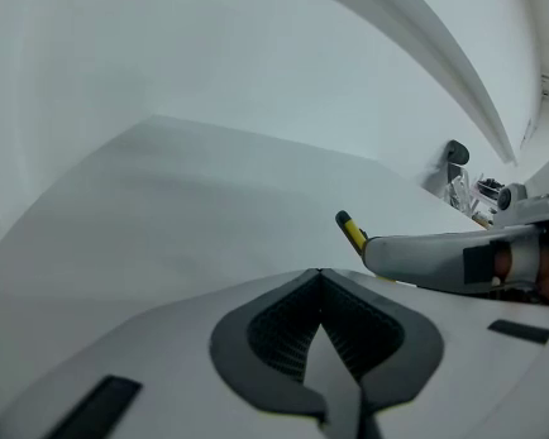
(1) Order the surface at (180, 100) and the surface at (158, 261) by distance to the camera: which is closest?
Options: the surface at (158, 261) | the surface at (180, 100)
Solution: the surface at (158, 261)
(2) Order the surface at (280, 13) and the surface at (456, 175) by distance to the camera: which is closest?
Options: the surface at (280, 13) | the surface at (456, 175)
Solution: the surface at (280, 13)
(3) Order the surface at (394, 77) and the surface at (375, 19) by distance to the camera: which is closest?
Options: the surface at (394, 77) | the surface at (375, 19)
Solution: the surface at (375, 19)
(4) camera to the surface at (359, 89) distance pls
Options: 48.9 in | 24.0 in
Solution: 24.0 in
